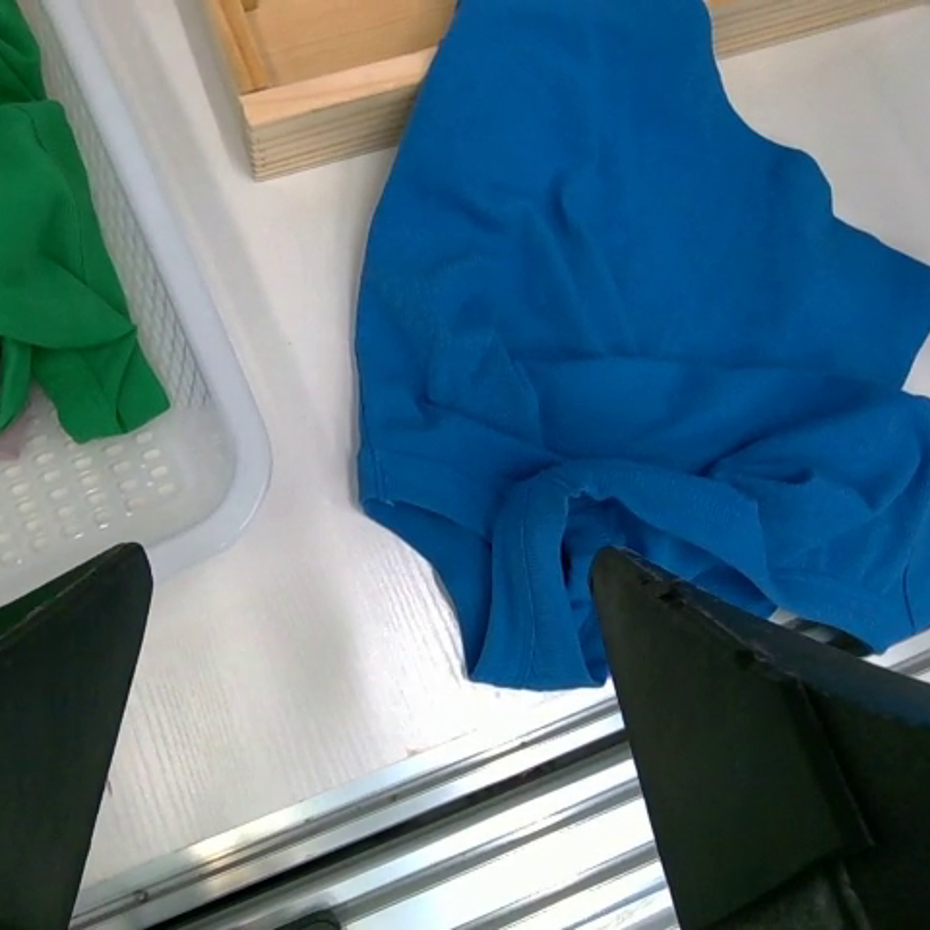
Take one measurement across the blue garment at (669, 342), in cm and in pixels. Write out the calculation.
Physical size ≈ 31.1 cm
Edges: (357, 347), (924, 338)
Size in the image = √((924 − 357)² + (347 − 338)²) = 567 px
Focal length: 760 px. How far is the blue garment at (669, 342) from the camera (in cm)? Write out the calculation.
Distance from the camera = focal length × physical size ÷ size in the image = 760 × 31.1 ÷ 567 = 41.7 cm
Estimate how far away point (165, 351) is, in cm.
32.4
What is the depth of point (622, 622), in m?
0.137
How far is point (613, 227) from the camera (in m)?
0.406
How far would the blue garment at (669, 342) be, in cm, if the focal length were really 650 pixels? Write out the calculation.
Distance from the camera = focal length × physical size ÷ size in the image = 650 × 31.1 ÷ 567 = 35.7 cm
